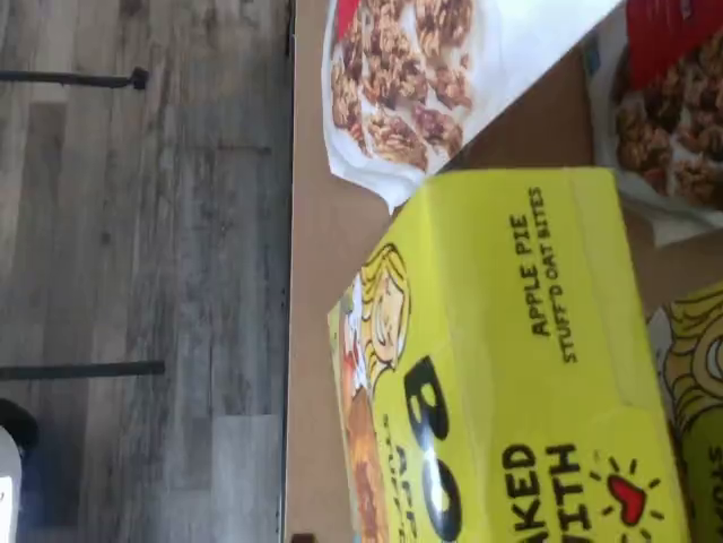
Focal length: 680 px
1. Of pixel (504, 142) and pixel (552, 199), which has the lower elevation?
pixel (504, 142)
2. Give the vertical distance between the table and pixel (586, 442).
0.153 m
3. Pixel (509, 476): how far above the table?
0.152 m
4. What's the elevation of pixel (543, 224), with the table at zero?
0.154 m
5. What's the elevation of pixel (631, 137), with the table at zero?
0.038 m
